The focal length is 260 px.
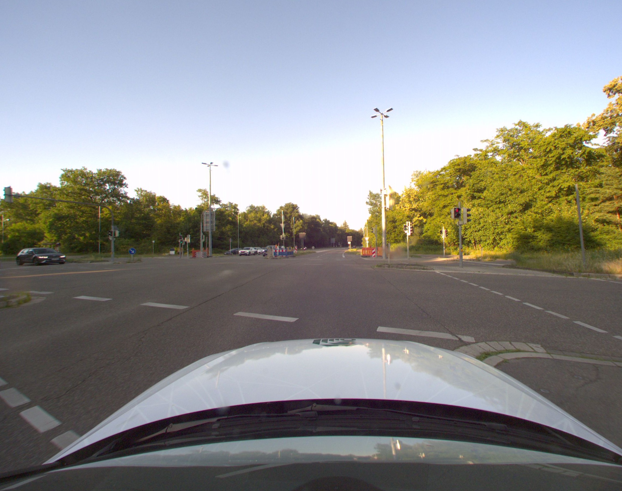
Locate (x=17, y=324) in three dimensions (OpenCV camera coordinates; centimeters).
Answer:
(-574, 153, 572)

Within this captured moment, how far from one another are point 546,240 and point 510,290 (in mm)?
27353

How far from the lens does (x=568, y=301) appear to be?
5756mm

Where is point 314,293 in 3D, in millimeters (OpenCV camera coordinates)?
(132, 1377, 7769)

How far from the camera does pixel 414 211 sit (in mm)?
52974

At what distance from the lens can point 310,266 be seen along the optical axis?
1690 cm

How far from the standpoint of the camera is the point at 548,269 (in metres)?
10.4

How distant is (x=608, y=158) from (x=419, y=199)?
28556 mm

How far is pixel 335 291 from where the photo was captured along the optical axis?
7.97 meters

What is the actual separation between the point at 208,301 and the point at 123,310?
1.82 meters

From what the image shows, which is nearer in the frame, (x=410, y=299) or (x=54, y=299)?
(x=410, y=299)

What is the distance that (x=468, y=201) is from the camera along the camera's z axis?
34.8 m

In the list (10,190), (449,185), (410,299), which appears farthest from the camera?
(449,185)

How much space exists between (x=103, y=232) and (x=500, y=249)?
70.2 meters

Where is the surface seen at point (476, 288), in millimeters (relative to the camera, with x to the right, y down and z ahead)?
(5013, 1289, 7586)

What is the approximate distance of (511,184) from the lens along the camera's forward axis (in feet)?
97.2

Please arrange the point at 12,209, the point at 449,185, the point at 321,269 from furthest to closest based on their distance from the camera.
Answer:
the point at 12,209
the point at 449,185
the point at 321,269

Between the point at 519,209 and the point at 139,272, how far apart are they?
120ft

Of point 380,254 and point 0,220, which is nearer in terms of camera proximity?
point 380,254

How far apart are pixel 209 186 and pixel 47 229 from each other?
50497mm

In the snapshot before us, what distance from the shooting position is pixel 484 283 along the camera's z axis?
835 centimetres

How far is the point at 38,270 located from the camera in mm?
20462

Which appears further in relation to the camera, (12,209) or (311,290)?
(12,209)
